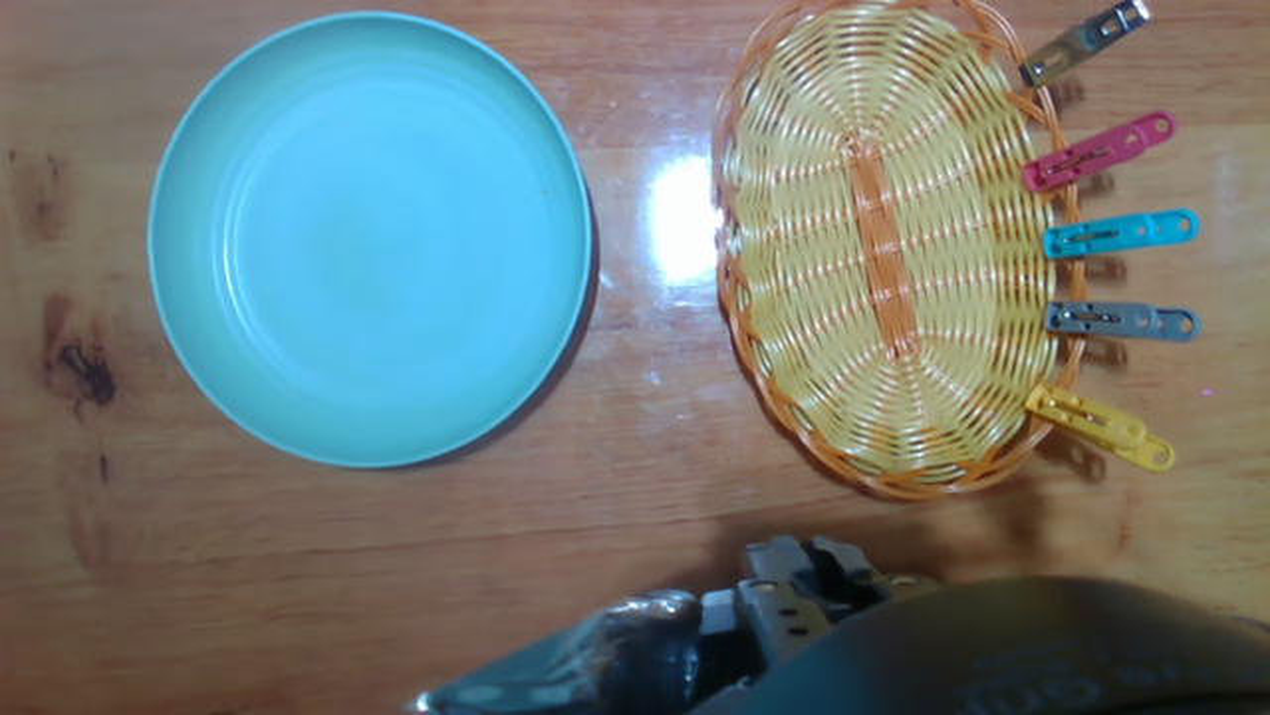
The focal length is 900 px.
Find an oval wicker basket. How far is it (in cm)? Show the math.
Pixel: (888, 281)
Edge pixels: (721, 256), (1041, 242)
Span in pixels = √((1041 − 721)² + (256 − 242)²) = 320 px
Actual span ≈ 13.7 cm
Distance from the camera = focal length × actual span ÷ span in pixels = 900 × 13.7 ÷ 320 = 38.5 cm
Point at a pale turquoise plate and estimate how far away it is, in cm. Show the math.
Pixel: (372, 209)
Edge pixels: (149, 240), (590, 240)
Span in pixels = 590 − 149 = 441 px
Actual span ≈ 20.0 cm
Distance from the camera = focal length × actual span ÷ span in pixels = 900 × 20.0 ÷ 441 = 40.8 cm
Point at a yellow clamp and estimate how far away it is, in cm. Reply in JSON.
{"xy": [1096, 420], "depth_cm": 34.8}
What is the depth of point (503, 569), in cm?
42.4
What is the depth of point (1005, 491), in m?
0.410
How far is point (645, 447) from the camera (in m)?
0.420
